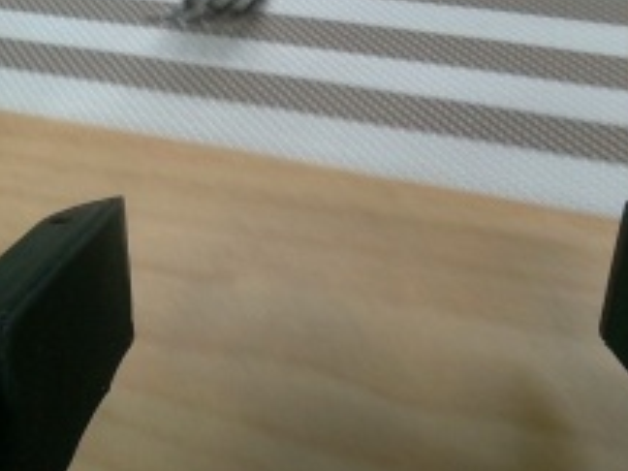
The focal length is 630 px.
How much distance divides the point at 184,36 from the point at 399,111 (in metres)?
0.07

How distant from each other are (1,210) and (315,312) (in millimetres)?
81

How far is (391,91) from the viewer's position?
158 mm

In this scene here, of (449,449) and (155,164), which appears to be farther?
(155,164)

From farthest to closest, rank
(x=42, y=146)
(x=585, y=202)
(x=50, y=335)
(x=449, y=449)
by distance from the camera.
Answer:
1. (x=42, y=146)
2. (x=585, y=202)
3. (x=449, y=449)
4. (x=50, y=335)

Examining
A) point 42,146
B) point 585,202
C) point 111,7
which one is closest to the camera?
point 585,202

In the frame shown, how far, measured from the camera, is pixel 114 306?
0.298 feet

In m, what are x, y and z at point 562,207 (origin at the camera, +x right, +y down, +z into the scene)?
(0.054, -0.006, 0.138)

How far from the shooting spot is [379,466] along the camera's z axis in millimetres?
117

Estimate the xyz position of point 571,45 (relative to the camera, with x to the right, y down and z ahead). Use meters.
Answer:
(0.066, -0.049, 0.161)

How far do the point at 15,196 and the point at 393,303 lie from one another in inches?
3.73

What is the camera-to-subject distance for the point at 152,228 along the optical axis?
0.475 ft

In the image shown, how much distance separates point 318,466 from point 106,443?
1.62 inches

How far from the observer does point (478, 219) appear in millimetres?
139

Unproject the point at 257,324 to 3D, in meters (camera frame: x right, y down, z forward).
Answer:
(-0.012, 0.018, 0.131)

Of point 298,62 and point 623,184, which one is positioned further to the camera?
point 298,62

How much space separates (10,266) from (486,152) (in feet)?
0.35

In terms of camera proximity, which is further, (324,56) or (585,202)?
(324,56)

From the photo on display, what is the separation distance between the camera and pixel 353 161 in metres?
0.15

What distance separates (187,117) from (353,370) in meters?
0.08

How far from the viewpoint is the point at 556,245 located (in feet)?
0.44

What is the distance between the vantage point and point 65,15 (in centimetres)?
18.5

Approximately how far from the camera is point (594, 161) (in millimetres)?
143
